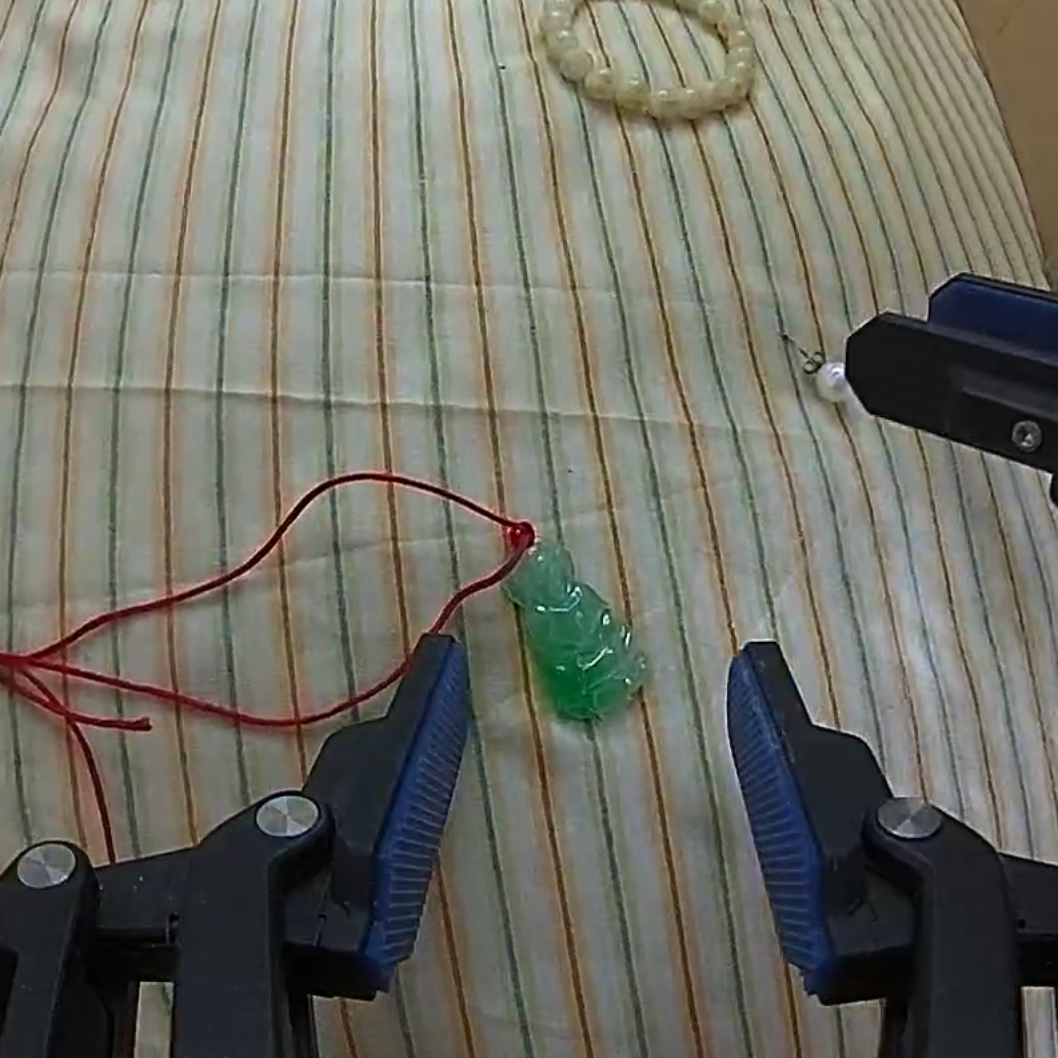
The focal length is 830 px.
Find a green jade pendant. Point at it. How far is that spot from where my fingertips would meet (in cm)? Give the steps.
Where the fingertips would meet: at (591, 667), depth ≈ 13.1 cm
Green jade pendant: at (581, 655), depth ≈ 13.0 cm
Ahead = object depth - fingertip depth = 13.0 - 13.1 = -0.1 cm
Right of the fingertips ≈ -0.2 cm
Down from the fingertips ≈ -0.2 cm
Total distance = √(ahead² + right² + down²) = √((-0.1)² + (-0.2)² + (-0.2)²) = 0.3 cm
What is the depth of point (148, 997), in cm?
9.2
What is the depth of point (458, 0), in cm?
17.9
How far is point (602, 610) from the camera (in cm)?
13.4
